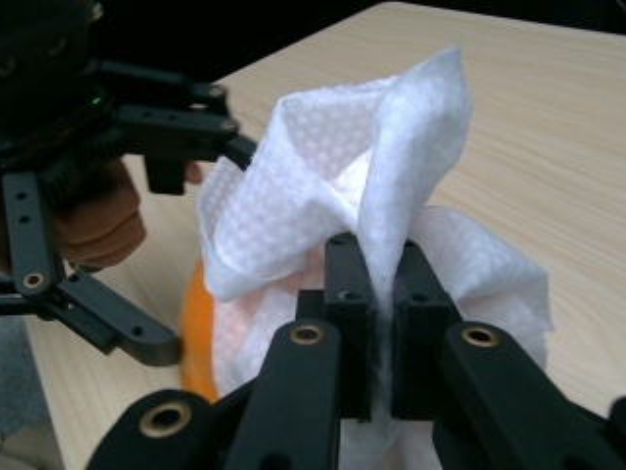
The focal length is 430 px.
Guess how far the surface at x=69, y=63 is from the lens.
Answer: Roughly 15.4 cm
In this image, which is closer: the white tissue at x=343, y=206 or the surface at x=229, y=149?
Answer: The white tissue at x=343, y=206
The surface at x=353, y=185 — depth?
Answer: Roughly 10.2 cm
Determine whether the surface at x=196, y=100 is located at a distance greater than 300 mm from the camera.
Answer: Nope
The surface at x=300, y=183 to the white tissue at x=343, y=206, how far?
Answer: Roughly 1.1 cm
